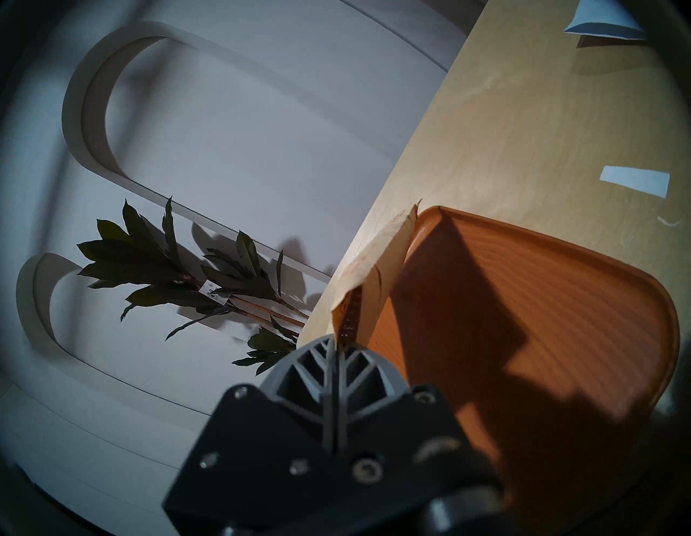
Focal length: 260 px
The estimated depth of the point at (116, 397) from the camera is 137.2 cm.
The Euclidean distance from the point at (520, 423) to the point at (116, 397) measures 210.1 cm.
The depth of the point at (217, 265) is 118.5 cm.
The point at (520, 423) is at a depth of 11.0 cm.
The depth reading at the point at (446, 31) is 133.5 cm.
